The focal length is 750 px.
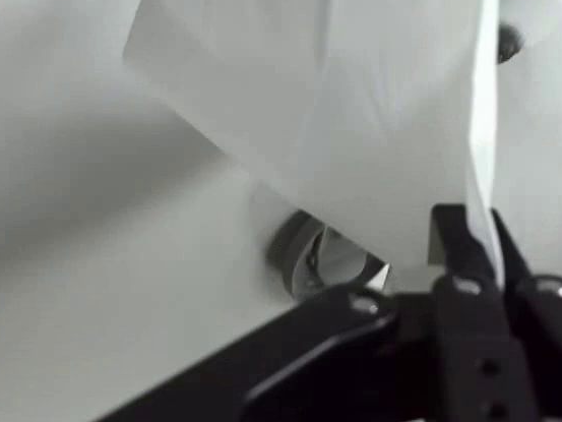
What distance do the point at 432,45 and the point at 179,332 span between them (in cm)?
32.9

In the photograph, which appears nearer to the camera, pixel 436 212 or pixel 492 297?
pixel 492 297

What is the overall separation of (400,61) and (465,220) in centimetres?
4.8

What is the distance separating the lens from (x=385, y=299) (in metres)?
0.123

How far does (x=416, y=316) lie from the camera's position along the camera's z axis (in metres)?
0.128

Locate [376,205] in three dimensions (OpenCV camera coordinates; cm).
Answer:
(2.4, -0.1, 18.4)

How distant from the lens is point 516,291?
0.415 feet

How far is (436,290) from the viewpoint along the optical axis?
0.417ft

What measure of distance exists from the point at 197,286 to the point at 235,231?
0.136 feet

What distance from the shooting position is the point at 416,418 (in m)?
0.128

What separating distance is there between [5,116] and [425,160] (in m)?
0.233

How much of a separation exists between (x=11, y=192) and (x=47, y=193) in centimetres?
1.7

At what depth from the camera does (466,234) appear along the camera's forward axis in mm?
151

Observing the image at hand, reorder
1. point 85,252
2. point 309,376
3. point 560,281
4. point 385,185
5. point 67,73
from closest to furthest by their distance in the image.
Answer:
point 309,376, point 560,281, point 385,185, point 67,73, point 85,252

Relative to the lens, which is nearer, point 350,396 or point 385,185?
point 350,396

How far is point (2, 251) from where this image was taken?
0.383 m

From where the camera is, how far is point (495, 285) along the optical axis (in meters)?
0.129

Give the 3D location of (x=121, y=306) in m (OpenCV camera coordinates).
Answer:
(-0.090, 0.054, 0.436)

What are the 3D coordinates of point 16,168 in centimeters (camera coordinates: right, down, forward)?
(-12.4, -2.1, 36.0)

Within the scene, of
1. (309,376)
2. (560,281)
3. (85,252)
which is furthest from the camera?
(85,252)

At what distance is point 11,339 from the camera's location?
41.7 cm
